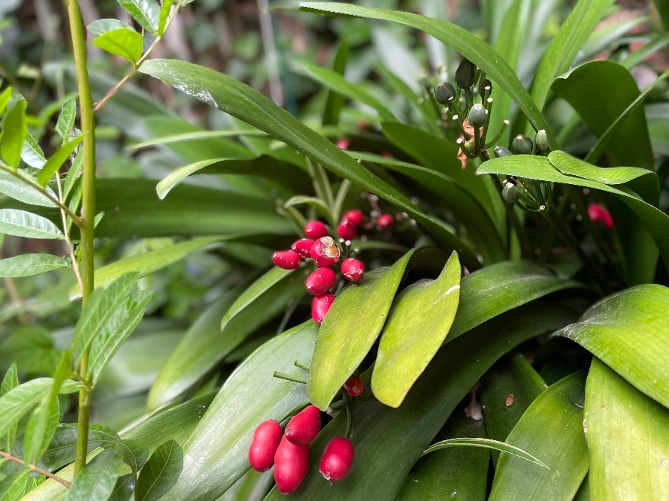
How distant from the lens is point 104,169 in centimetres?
119

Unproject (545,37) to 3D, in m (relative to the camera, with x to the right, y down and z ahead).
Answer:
(0.53, -0.54, 1.37)

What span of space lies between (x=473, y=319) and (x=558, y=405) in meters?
0.10

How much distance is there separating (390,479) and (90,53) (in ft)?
7.67

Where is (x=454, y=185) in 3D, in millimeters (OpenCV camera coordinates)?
(133, -73, 604)

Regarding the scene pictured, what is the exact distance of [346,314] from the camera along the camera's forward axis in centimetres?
43

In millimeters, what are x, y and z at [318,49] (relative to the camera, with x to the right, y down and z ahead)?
(-64, -796, 2147)

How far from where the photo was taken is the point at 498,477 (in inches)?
15.6

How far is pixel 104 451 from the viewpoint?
387 millimetres

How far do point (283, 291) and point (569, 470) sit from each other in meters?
0.42

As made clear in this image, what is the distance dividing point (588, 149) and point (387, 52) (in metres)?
0.57

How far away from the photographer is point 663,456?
0.35 meters

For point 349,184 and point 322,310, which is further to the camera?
point 349,184

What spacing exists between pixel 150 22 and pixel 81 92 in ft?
0.27

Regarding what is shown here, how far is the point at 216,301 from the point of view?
759 millimetres

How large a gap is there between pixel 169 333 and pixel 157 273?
378mm

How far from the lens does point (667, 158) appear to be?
723 millimetres

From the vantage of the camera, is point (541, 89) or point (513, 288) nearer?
point (513, 288)

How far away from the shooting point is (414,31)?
6.57 ft

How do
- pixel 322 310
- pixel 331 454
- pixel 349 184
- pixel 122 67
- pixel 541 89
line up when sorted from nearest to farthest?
1. pixel 331 454
2. pixel 322 310
3. pixel 541 89
4. pixel 349 184
5. pixel 122 67

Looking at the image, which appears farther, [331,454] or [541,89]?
[541,89]

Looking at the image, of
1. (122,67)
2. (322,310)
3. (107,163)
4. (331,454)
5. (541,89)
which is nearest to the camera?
(331,454)

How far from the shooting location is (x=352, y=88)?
743mm
